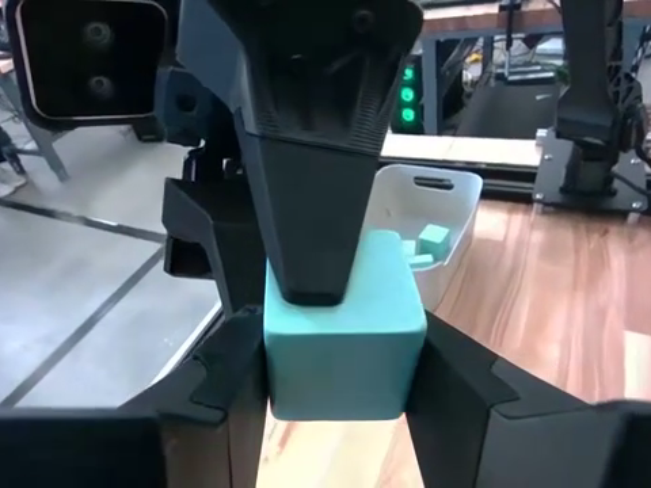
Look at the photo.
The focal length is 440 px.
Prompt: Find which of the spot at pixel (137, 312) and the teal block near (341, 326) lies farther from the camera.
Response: the spot at pixel (137, 312)

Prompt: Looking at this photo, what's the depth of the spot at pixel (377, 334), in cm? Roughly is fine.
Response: 8 cm

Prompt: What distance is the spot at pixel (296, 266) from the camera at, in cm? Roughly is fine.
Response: 9 cm

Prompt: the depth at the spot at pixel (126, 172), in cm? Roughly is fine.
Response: 308 cm

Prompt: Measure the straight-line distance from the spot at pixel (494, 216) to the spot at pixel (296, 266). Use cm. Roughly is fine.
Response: 61 cm

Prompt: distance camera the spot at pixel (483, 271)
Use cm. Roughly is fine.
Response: 56 cm

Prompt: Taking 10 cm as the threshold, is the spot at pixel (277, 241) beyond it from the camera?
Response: no

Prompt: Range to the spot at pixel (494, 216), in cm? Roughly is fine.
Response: 64 cm

